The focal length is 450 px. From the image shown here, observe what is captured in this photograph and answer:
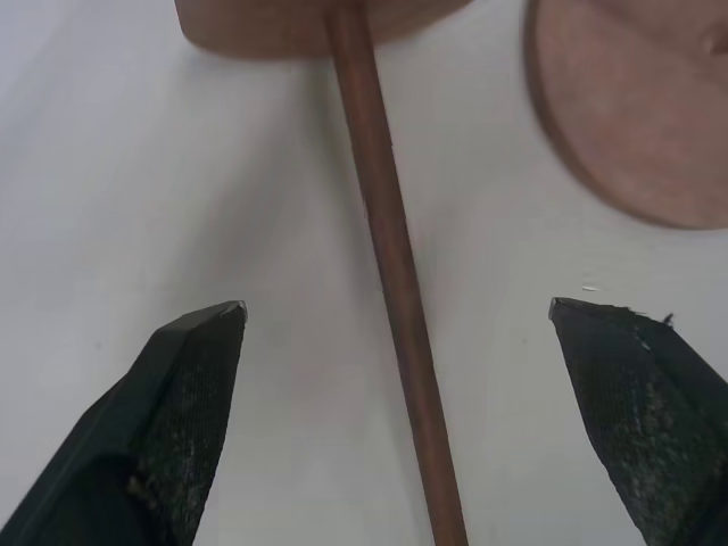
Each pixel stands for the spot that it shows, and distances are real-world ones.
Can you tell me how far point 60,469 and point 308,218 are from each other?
0.124 metres

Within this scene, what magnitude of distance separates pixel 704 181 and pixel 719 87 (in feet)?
0.120

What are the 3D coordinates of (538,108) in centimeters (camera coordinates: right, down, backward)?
(6.7, -6.4, -17.0)

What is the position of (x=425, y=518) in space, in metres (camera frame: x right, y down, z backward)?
(0.024, 0.094, -0.173)

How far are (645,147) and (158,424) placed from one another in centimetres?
19.0

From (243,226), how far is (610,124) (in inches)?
5.73

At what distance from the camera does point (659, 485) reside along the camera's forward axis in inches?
2.59

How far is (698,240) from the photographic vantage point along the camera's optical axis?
7.10 inches

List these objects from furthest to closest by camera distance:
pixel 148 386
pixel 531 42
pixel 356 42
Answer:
pixel 531 42
pixel 356 42
pixel 148 386

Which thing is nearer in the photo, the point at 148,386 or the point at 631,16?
the point at 148,386

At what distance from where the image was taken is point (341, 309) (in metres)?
0.169

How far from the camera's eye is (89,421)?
0.060 m

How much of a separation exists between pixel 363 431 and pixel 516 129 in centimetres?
13.0

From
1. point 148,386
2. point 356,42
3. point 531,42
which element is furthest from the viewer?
point 531,42

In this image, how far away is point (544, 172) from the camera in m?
0.174

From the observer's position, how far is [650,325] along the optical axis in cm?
7.4

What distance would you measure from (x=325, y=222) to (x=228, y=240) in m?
0.038

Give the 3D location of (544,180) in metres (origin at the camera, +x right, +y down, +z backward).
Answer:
(0.070, -0.037, -0.174)

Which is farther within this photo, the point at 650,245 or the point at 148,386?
the point at 650,245

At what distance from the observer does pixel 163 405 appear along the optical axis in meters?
0.062

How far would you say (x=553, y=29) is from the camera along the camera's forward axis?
0.549ft

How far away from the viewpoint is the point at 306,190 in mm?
169
